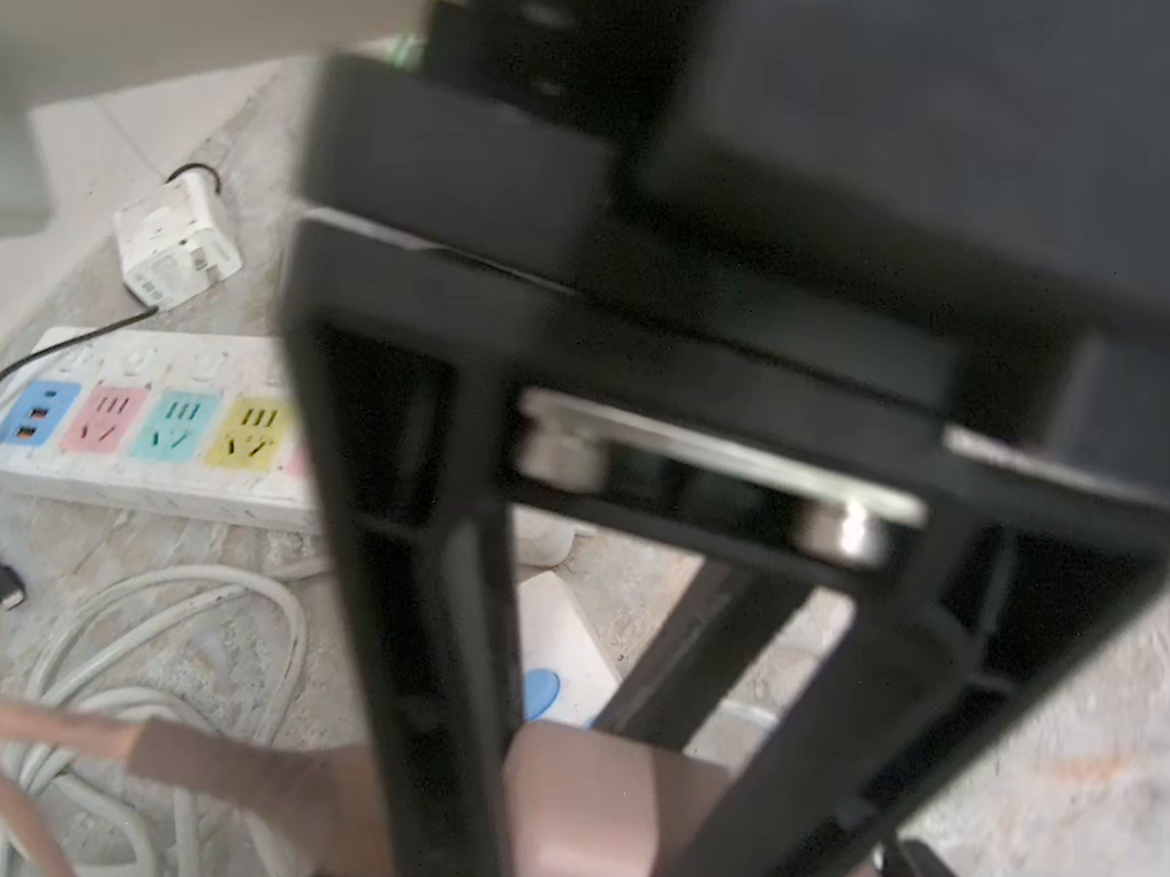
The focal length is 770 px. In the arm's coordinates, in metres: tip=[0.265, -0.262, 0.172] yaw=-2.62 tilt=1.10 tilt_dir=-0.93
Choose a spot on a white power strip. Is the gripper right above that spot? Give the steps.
White power strip: at (151, 421)
Where the gripper would land: (625, 871)
Gap right in the image ≈ -0.251 m
Gap up in the image ≈ 0.195 m
Image right, in the arm's axes = (cos(yaw), sin(yaw)) = (cos(-2.62), sin(-2.62)) = (-0.867, -0.498)
Image up, in the arm's axes = (-sin(yaw), cos(yaw)) = (0.498, -0.867)
Move = gap right × image right + gap up × image up = -0.251 × (-0.867, -0.498) + 0.195 × (0.498, -0.867) = (0.315, -0.044) m
Target = tip + move = (0.265, -0.262) + (0.315, -0.044) = (0.580, -0.306) m
Distance to move = √(0.315² + (-0.044)²) = 0.318 m
Lined up (within 0.02 m)? 0.318 ≥ 0.02, so no
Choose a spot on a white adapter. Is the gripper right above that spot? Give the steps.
White adapter: at (174, 229)
Where the gripper would land: (625, 871)
Gap right in the image ≈ -0.281 m
Gap up in the image ≈ 0.317 m
Image right, in the arm's axes = (cos(yaw), sin(yaw)) = (cos(-2.62), sin(-2.62)) = (-0.867, -0.498)
Image up, in the arm's axes = (-sin(yaw), cos(yaw)) = (0.498, -0.867)
Move = gap right × image right + gap up × image up = -0.281 × (-0.867, -0.498) + 0.317 × (0.498, -0.867) = (0.401, -0.135) m
Target = tip + move = (0.265, -0.262) + (0.401, -0.135) = (0.666, -0.397) m
Distance to move = √(0.401² + (-0.135)²) = 0.423 m
Lined up (within 0.02 m)? 0.423 ≥ 0.02, so no
